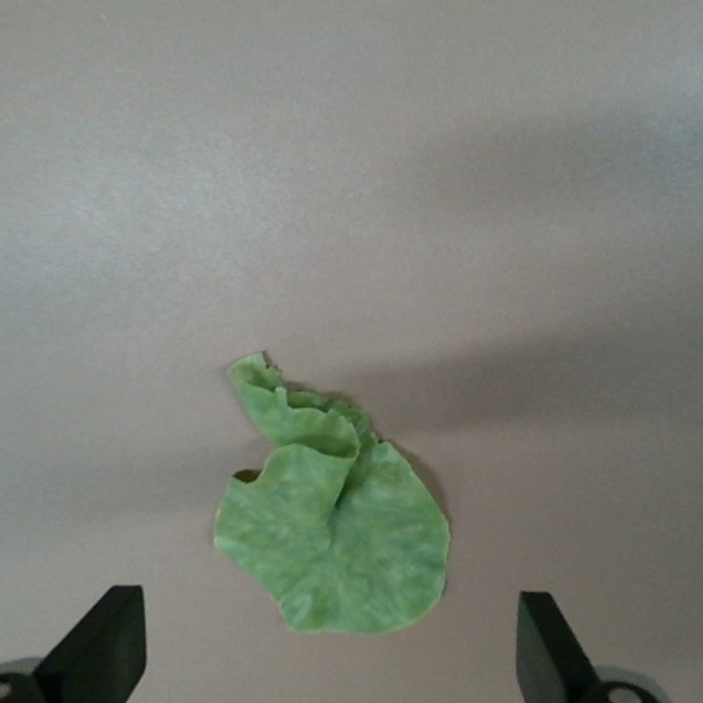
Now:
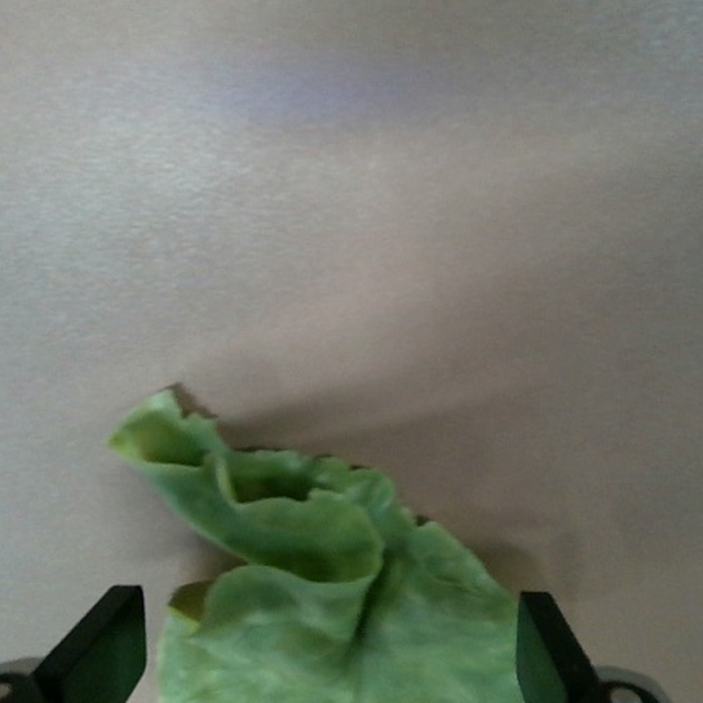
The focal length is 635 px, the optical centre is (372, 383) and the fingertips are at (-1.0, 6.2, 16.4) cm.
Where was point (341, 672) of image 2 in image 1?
[325, 526]
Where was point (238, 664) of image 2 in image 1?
[265, 520]
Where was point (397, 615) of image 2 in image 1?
[361, 494]
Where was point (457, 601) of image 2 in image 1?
[395, 487]
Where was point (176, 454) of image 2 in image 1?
[260, 384]
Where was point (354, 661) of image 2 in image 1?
[333, 521]
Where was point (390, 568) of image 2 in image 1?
[361, 464]
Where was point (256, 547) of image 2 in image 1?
[295, 435]
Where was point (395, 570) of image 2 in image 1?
[364, 465]
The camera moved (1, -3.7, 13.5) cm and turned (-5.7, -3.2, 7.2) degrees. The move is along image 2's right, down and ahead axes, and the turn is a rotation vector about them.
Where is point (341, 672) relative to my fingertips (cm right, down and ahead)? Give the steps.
Match in image 1: (325, 526)
Lens distortion: small
Corrected for the turn = (325, 526) rotated by (5.7, 3.2, -7.2) degrees = (375, 463)
Parallax in y = 463 - 672 = -209 px
Pixels from centre = 463 - 383 = 80 px
Depth = (focal length · move down - pixels from centre · move ahead) / parallax = (635 · (-3.7) - 80 · 13.5) / (-209) = (-2349.5 - 1080) / (-209) = -3429.5 / (-209) = 16.4 cm
Right of the camera = (x - centre x) · depth / focal length = (341 - 372) · 16.4 / 635 = -0.8 cm
Down from the camera = (y - centre y) · depth / focal length = (672 - 383) · 16.4 / 635 = 7.5 cm
Offset = (right, down, depth) - fingertips = (-0.8, 7.5, 16.4) - (-1.0, 6.2, 16.4) = (0.2, 1.3, 0.0) cm
Between the fingers? maybe
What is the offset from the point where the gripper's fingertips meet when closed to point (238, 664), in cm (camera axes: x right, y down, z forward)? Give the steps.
Match in image 1: (265, 520)
Lens distortion: small
Corrected for the turn = (265, 520) rotated by (5.7, 3.2, -7.2) degrees = (316, 464)
Parallax in y = 464 - 664 = -200 px
Pixels from centre = 464 - 383 = 81 px
Depth = (focal length · move down - pixels from centre · move ahead) / parallax = (635 · (-3.7) - 81 · 13.5) / (-200) = (-2349.5 - 1093.5) / (-200) = -3443 / (-200) = 17.2 cm
Right of the camera = (x - centre x) · depth / focal length = (238 - 372) · 17.2 / 635 = -3.6 cm
Down from the camera = (y - centre y) · depth / focal length = (664 - 383) · 17.2 / 635 = 7.6 cm
Offset = (right, down, depth) - fingertips = (-3.6, 7.6, 17.2) - (-1.0, 6.2, 16.4) = (-2.6, 1.4, 0.8) cm
Between the fingers? maybe
